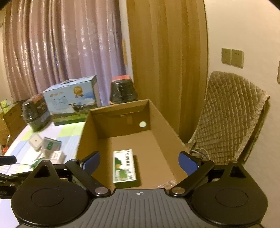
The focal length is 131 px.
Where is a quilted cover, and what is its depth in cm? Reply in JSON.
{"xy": [231, 116], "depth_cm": 53.8}
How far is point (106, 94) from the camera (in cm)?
153.6
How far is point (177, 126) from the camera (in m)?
0.943
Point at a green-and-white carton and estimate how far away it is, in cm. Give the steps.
Location: (124, 166)
Endpoints: (112, 167), (134, 165)
Size in the image = √((134 − 112)² + (167 − 165)²) = 22 px
Physical size ≈ 5.9 cm
Depth = focal length × physical size ÷ size in the image = 131 × 5.9 ÷ 22 = 35.1 cm
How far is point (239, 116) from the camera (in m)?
0.479
